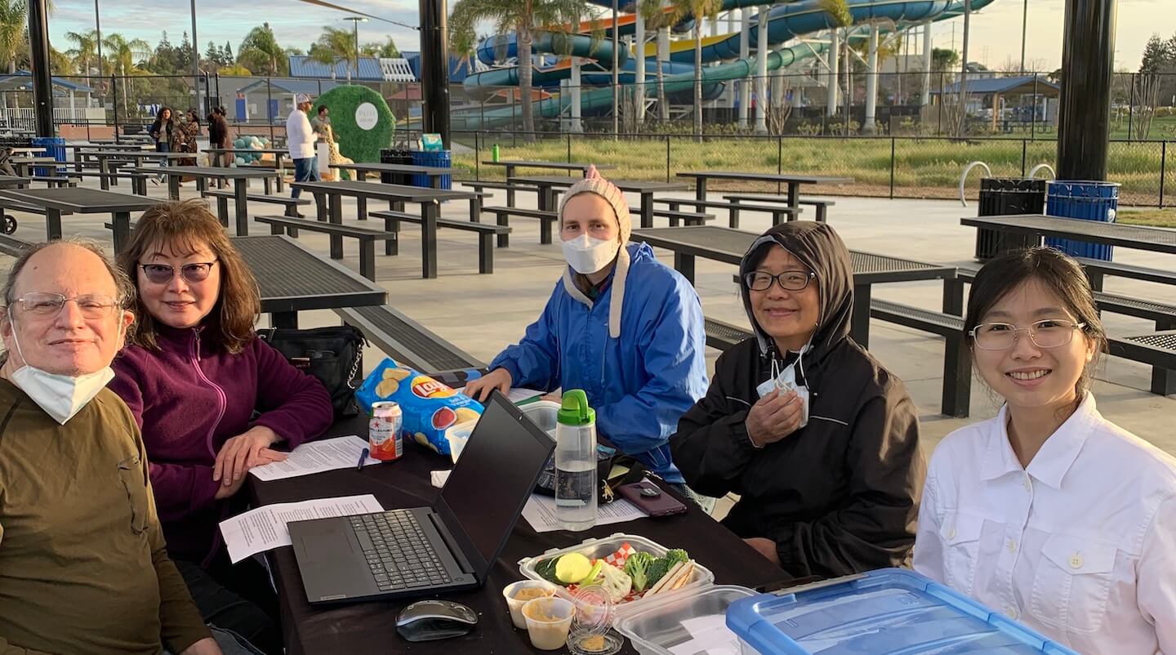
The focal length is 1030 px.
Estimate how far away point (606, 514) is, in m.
2.225
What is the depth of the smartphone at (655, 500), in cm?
227.0
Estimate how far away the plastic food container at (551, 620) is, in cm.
164.2
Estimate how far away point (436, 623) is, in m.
1.683
